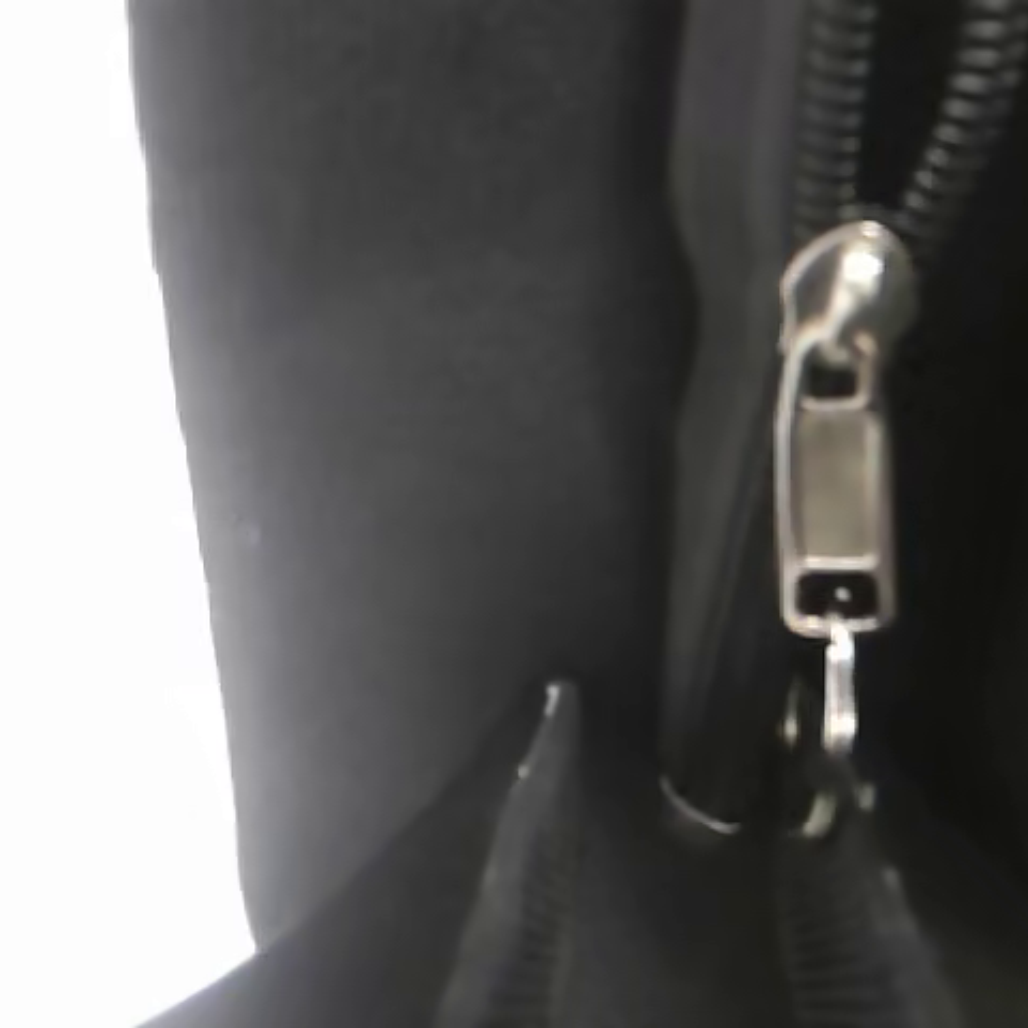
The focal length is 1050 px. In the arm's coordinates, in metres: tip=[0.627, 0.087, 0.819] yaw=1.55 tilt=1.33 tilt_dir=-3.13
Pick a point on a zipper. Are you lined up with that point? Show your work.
Zipper: pixel (836, 502)
Spot straight below the gripper: (677, 756)
Error right in the image ≈ 0.018 m
Error up in the image ≈ -0.008 m, after correcting for the viewing angle (in raw pixels, the point is above the landing spot)
Image right, in the arm's axes = (cos(yaw), sin(yaw)) = (cos(1.55), sin(1.55)) = (0.021, 1.000)
Image up, in the arm's axes = (-sin(yaw), cos(yaw)) = (-1.000, 0.021)
Move = error right * image right + error up * image up = 0.018 * (0.021, 1.000) + (-0.008) * (-1.000, 0.021) = (0.008, 0.018) m
Target = tip + move = (0.627, 0.087) + (0.008, 0.018) = (0.635, 0.105) m
Distance to move = sqrt(0.008^2 + 0.018^2) = 0.01970 m
Lined up (within 0.02 m)? 0.01970 < 0.02, so yes
